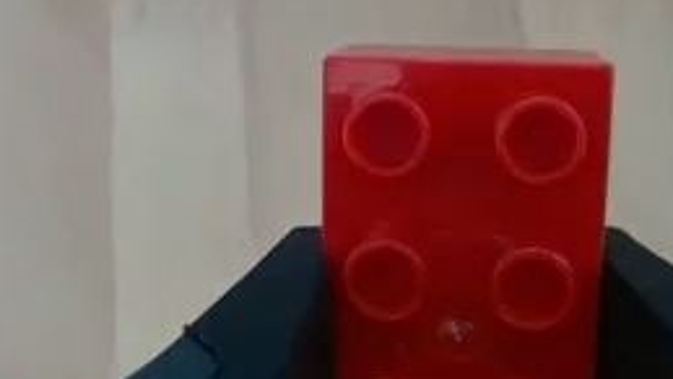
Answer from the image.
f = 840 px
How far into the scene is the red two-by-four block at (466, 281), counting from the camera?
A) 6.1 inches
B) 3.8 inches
B
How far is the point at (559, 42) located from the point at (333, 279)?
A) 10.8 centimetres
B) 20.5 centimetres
B
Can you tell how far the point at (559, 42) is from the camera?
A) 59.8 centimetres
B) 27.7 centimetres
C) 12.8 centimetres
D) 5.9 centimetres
B
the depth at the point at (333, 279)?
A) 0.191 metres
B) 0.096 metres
B
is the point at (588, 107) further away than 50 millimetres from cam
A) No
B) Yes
B
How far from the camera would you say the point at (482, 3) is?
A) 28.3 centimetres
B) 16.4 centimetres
A
